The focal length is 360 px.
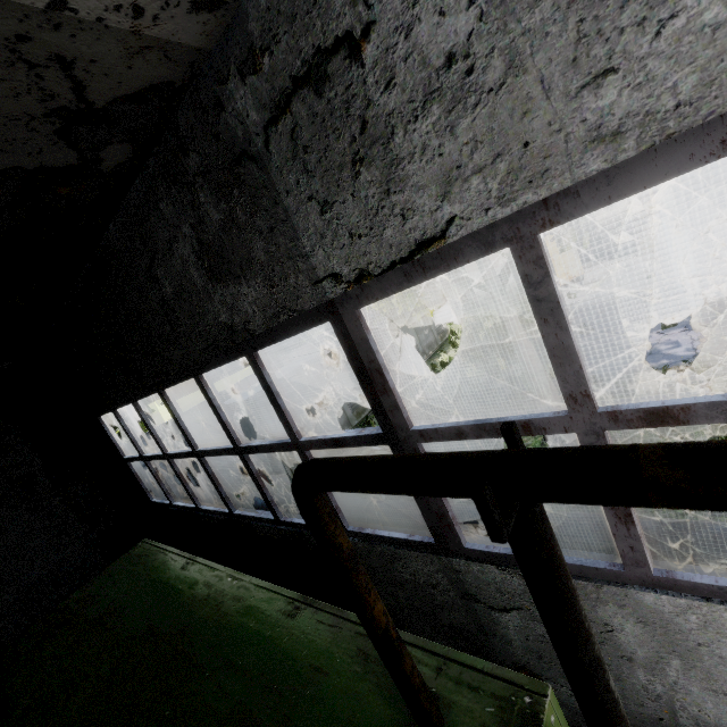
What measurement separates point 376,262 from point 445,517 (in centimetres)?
220

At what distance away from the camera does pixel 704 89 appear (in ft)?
4.37

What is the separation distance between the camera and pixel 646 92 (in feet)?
4.64

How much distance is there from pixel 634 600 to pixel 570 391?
1.54m

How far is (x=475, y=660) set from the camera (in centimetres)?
200

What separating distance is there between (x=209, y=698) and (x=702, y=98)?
13.8ft

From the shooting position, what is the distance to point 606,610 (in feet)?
8.37

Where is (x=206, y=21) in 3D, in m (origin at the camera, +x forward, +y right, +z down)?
(2.19, -0.95, -2.07)

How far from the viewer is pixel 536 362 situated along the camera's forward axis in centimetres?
815

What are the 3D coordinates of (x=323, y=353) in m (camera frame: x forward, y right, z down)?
(14.68, -1.63, -0.39)

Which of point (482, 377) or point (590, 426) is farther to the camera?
point (482, 377)

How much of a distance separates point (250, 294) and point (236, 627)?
283cm

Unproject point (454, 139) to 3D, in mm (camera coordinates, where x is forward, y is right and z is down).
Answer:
(1849, 465, -1141)

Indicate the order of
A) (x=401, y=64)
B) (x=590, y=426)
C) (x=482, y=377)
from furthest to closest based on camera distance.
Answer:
(x=482, y=377)
(x=590, y=426)
(x=401, y=64)

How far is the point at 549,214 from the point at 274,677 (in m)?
3.30

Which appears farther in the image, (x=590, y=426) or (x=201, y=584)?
(x=201, y=584)

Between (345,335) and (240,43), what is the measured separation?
1993 mm

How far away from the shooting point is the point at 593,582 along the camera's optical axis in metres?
2.52

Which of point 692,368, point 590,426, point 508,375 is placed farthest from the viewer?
point 508,375

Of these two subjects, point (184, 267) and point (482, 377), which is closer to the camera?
point (184, 267)

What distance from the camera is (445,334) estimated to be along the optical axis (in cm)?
2262

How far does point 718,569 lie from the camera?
2162 millimetres

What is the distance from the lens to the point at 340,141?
2191 millimetres
